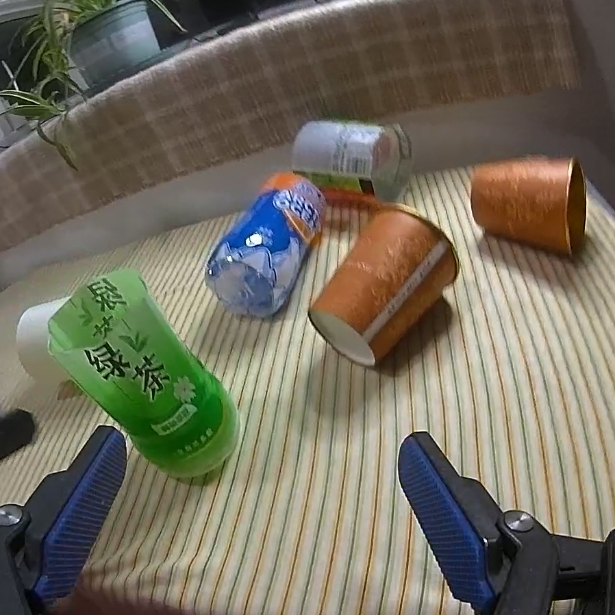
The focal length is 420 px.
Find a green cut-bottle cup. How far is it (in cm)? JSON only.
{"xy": [111, 337], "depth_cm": 17.7}
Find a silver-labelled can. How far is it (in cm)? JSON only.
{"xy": [355, 161], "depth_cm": 35.0}
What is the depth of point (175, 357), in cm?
20.9
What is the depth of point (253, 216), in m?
0.330
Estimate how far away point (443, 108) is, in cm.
38.5
